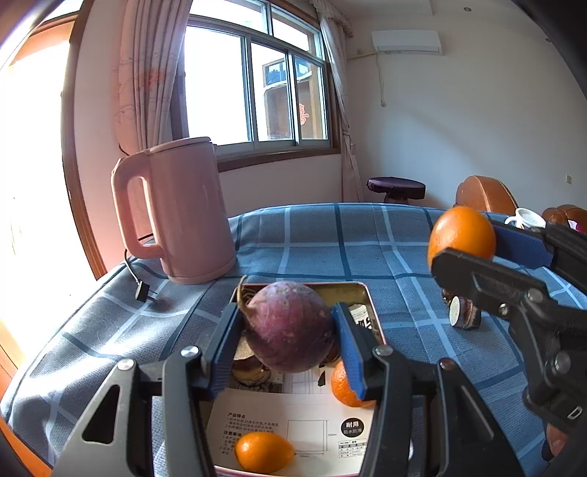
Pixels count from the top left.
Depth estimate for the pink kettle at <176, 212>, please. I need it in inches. About 11.9in.
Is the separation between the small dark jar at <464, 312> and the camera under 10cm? No.
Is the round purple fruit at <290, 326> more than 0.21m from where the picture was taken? No.
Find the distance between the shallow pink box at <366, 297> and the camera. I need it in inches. About 9.2in.
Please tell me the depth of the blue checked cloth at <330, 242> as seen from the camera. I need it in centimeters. About 42.6cm.
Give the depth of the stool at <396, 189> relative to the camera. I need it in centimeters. About 182.8cm.
